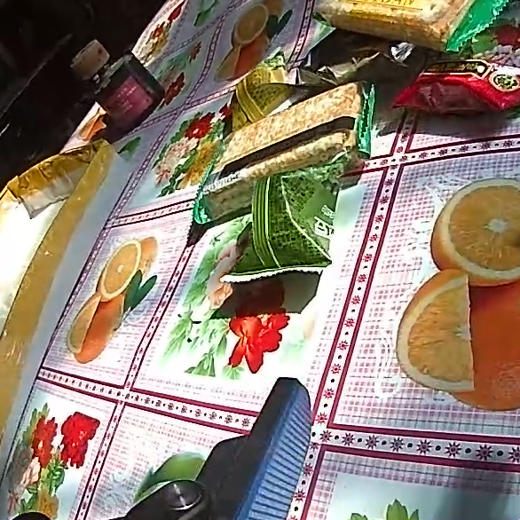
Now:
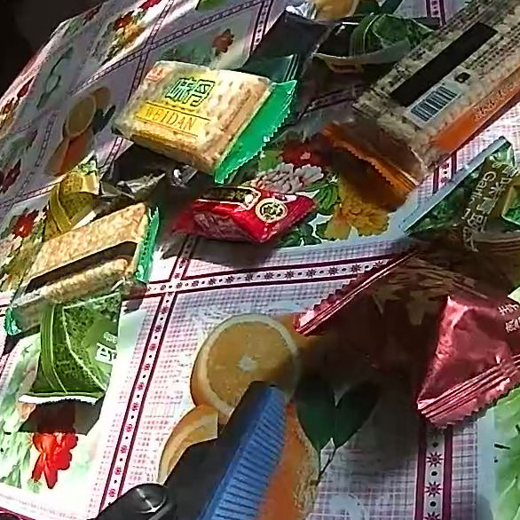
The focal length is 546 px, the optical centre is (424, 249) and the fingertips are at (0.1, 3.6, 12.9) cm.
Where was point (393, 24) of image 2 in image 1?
out of view
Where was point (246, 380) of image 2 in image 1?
[497, 241]
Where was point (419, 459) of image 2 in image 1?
out of view
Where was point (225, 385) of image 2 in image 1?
[474, 248]
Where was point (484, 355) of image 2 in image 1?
out of view
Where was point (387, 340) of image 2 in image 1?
out of view
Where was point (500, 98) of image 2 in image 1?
out of view
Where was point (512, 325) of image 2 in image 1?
out of view
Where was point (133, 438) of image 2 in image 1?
[362, 310]
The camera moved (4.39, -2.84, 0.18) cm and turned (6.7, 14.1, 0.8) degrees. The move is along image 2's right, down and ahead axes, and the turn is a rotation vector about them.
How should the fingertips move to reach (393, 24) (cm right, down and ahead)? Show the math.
In image 1: out of view, so can't triangulate
Depth by eye ≈ 27.3 cm
Right of the camera ≈ -1.6 cm
Down from the camera ≈ -12.0 cm
Offset = (right, down, depth) - fingertips = (-1.6, -12.0, 27.3) - (0.1, 3.6, 12.9) = (-1.7, -15.6, 14.4) cm
Between the fingers? no
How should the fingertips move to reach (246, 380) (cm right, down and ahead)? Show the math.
In image 1: (497, 241)
Lens distortion: too large to triangulate
Depth by eye ≈ 18.9 cm
Right of the camera ≈ -6.5 cm
Down from the camera ≈ 4.8 cm
Offset = (right, down, depth) - fingertips = (-6.5, 4.8, 18.9) - (0.1, 3.6, 12.9) = (-6.6, 1.2, 6.0) cm
Between the fingers? no
